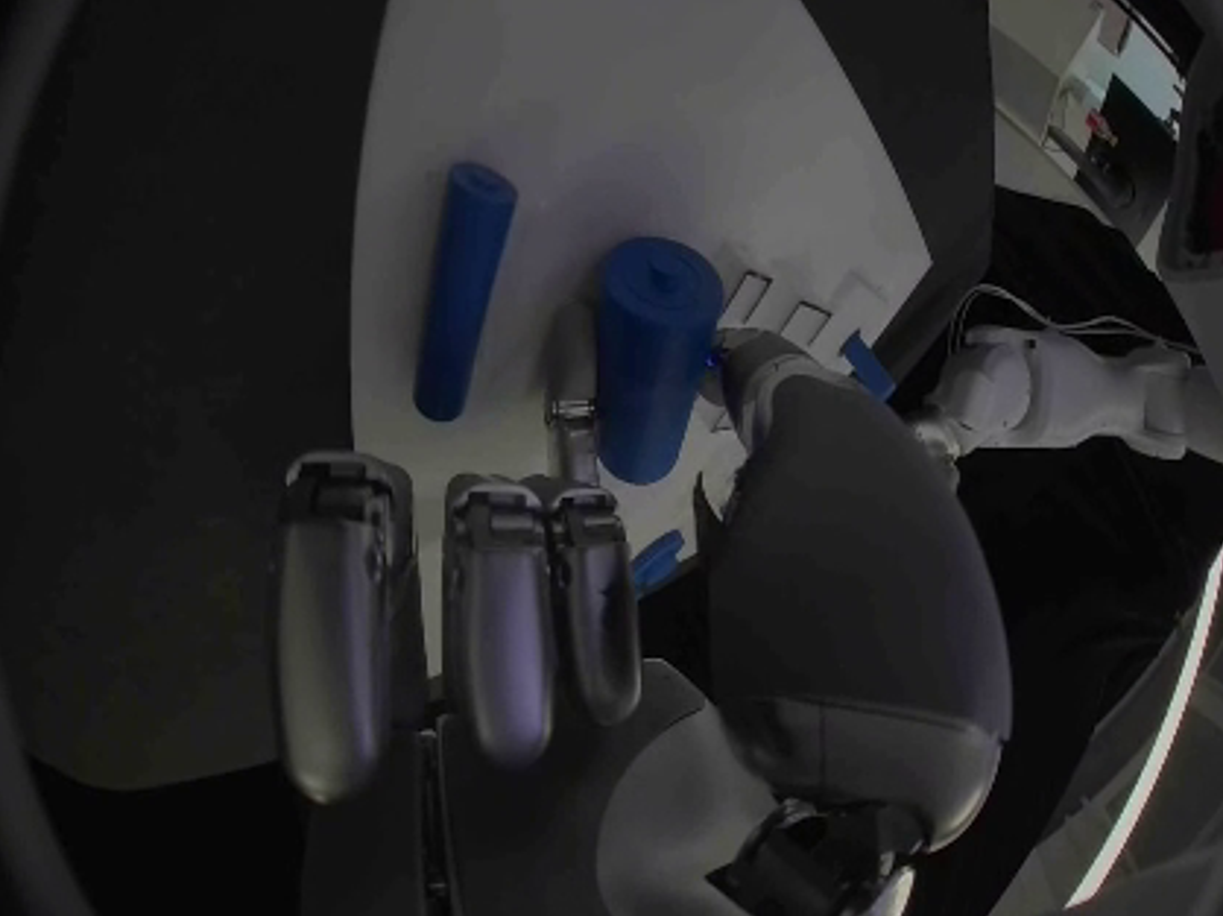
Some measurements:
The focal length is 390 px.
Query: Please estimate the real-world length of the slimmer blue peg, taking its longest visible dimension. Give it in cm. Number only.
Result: 4.8
